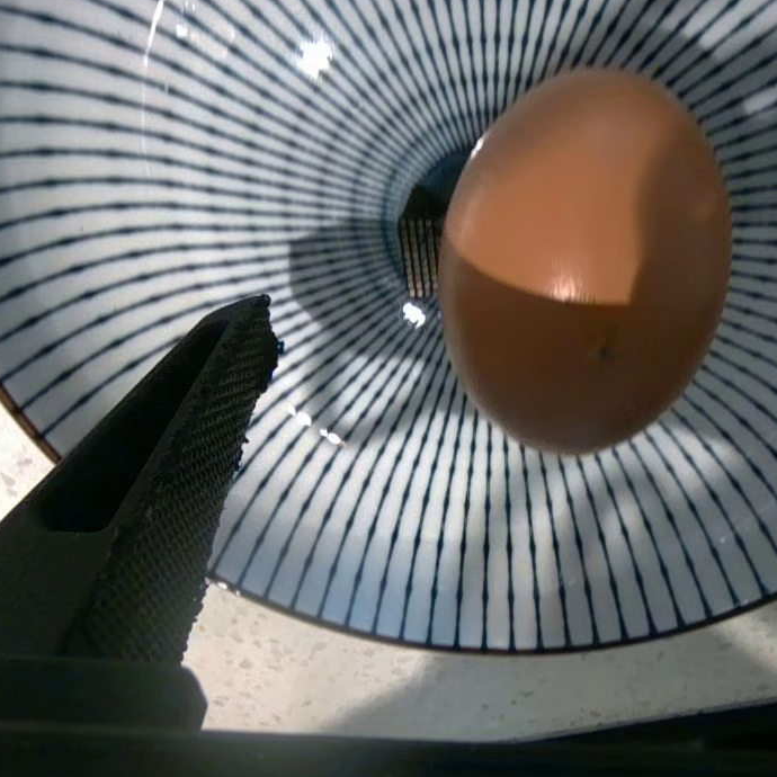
Query: To centre the striped bowl at <97, 115> by extending the frame, which side should I extend, left or right?
Result: left
Query: To drop the egg at <586, 260> out of the shot soonest, which way should the camera pan, left or right?
Result: left
